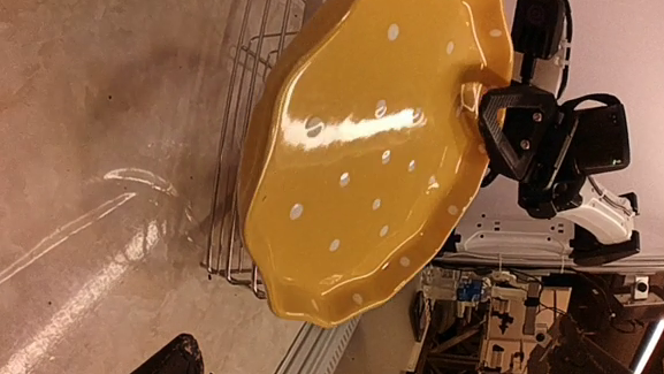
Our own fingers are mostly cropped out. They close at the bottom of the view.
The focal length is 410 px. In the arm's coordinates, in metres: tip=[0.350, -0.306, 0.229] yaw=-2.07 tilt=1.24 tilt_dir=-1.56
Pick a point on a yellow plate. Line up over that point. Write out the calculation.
Yellow plate: pixel (364, 163)
Spot straight below the gripper: (26, 253)
Gap right in the image ≈ 0.094 m
Gap up in the image ≈ 0.050 m
Image right, in the arm's axes = (cos(yaw), sin(yaw)) = (cos(-2.07), sin(-2.07)) = (-0.479, -0.878)
Image up, in the arm's axes = (-sin(yaw), cos(yaw)) = (0.878, -0.479)
Move = gap right * image right + gap up * image up = 0.094 * (-0.479, -0.878) + 0.050 * (0.878, -0.479) = (-0.001, -0.106) m
Target = tip + move = (0.350, -0.306) + (-0.001, -0.106) = (0.349, -0.412) m
Length of the move = sqrt((-0.001)^2 + (-0.106)^2) = 0.106 m
Lined up before the move (within 0.02 m)? 0.106 >= 0.02, so no
